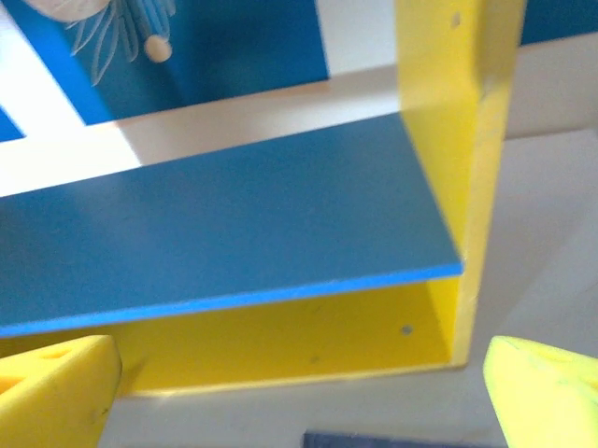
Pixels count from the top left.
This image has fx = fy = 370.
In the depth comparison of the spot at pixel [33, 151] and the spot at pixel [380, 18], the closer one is the spot at pixel [380, 18].
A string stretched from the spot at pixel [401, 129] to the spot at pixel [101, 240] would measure 11 inches.
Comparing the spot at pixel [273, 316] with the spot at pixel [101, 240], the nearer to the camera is the spot at pixel [101, 240].
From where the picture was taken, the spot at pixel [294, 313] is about 15 inches away.
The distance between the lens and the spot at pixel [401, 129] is 13 inches.
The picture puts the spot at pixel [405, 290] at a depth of 14 inches.
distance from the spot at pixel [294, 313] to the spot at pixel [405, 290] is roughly 4 inches
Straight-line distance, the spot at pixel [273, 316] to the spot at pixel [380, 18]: 15 inches.
